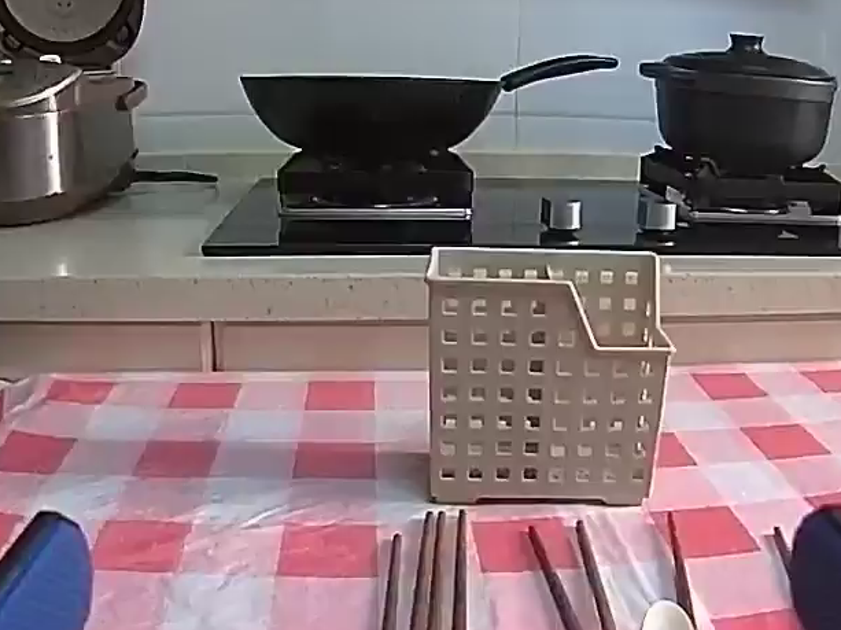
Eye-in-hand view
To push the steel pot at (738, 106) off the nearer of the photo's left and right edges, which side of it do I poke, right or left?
Left

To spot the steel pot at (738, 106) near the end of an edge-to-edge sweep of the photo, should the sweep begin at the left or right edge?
Left

